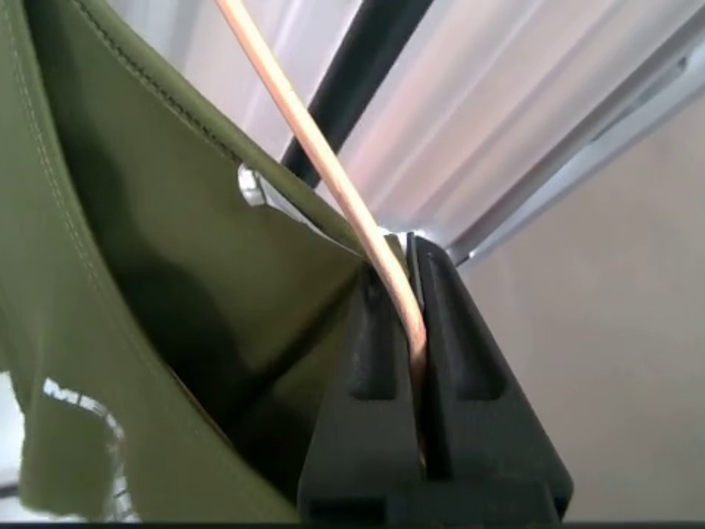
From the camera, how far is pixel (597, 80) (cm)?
Around 118.6 centimeters.
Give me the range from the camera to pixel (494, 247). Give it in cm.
Around 138.3 centimeters.
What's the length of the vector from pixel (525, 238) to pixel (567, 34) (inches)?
Around 20.2 inches.
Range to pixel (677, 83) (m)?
Around 1.017 meters.
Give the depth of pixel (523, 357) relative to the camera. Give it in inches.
Around 49.9 inches.
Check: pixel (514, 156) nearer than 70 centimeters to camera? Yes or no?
No.
